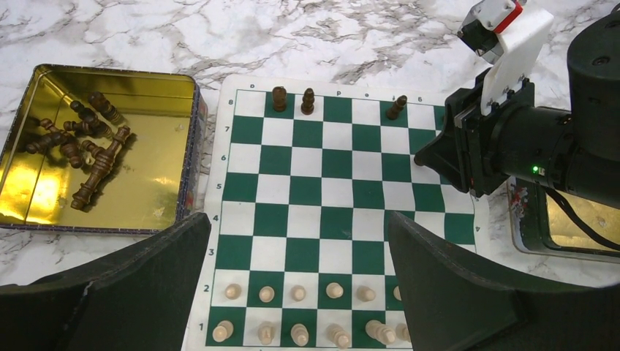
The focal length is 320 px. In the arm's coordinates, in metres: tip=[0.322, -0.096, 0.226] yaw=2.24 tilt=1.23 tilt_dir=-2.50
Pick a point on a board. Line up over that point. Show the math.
Board: pixel (315, 172)
Spot straight below the gripper: (288, 263)
Error right in the picture ≈ 0.030 m
Error up in the picture ≈ 0.104 m
Picture right, in the arm's axes = (cos(yaw), sin(yaw)) = (cos(2.24), sin(2.24)) = (-0.620, 0.784)
Picture up, in the arm's axes = (-sin(yaw), cos(yaw)) = (-0.784, -0.620)
Move = error right × picture right + error up × picture up = 0.030 × (-0.620, 0.784) + 0.104 × (-0.784, -0.620) = (-0.100, -0.041) m
Target = tip + move = (0.322, -0.096) + (-0.100, -0.041) = (0.222, -0.137) m
Distance to move = √((-0.100)² + (-0.041)²) = 0.108 m
Lined up before moving (within 0.02 m)? 0.108 ≥ 0.02, so no
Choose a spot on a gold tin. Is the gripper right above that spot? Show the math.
Gold tin: pixel (142, 197)
Spot straight below the gripper: (288, 263)
Error right in the picture ≈ -0.162 m
Error up in the picture ≈ 0.067 m
Picture right, in the arm's axes = (cos(yaw), sin(yaw)) = (cos(2.24), sin(2.24)) = (-0.620, 0.784)
Picture up, in the arm's axes = (-sin(yaw), cos(yaw)) = (-0.784, -0.620)
Move = error right × picture right + error up × picture up = -0.162 × (-0.620, 0.784) + 0.067 × (-0.784, -0.620) = (0.048, -0.169) m
Target = tip + move = (0.322, -0.096) + (0.048, -0.169) = (0.370, -0.265) m
Distance to move = √(0.048² + (-0.169)²) = 0.176 m
Lined up (within 0.02 m)? 0.176 ≥ 0.02, so no
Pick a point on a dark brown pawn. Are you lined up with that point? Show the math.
Dark brown pawn: pixel (392, 112)
Spot straight below the gripper: (288, 263)
Error right in the picture ≈ 0.127 m
Error up in the picture ≈ 0.183 m
Picture right, in the arm's axes = (cos(yaw), sin(yaw)) = (cos(2.24), sin(2.24)) = (-0.620, 0.784)
Picture up, in the arm's axes = (-sin(yaw), cos(yaw)) = (-0.784, -0.620)
Move = error right × picture right + error up × picture up = 0.127 × (-0.620, 0.784) + 0.183 × (-0.784, -0.620) = (-0.222, -0.014) m
Target = tip + move = (0.322, -0.096) + (-0.222, -0.014) = (0.100, -0.110) m
Distance to move = √((-0.222)² + (-0.014)²) = 0.222 m
Lined up (within 0.02 m)? 0.222 ≥ 0.02, so no
